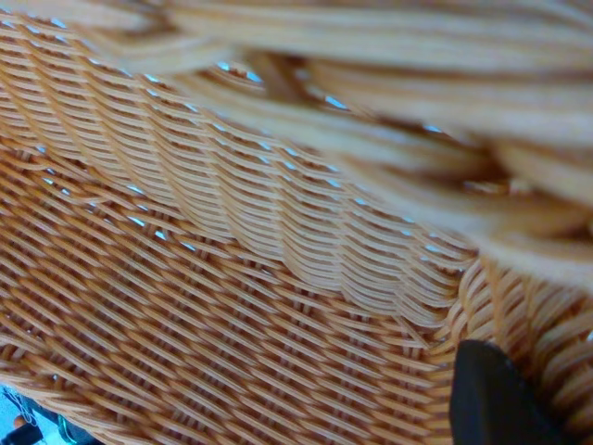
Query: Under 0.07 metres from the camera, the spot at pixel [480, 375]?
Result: Nope.
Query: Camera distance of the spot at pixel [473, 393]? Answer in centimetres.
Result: 10.4 centimetres from the camera.
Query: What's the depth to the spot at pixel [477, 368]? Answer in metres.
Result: Close to 0.109 metres.
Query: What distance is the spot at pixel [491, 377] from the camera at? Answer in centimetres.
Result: 10.5 centimetres, roughly.
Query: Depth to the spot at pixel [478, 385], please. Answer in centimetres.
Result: 10.3 centimetres, roughly.
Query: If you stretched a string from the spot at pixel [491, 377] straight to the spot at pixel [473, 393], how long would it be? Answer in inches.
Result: Just about 0.2 inches.
